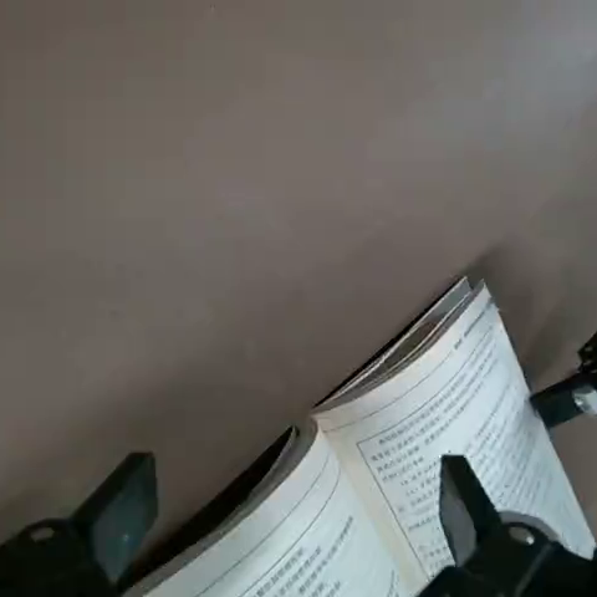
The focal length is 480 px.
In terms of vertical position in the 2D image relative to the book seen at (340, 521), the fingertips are further up.
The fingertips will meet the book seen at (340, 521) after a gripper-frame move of 1.3cm to the right, 5.6cm down and 5.7cm forward.
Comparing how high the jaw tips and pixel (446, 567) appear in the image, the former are higher.
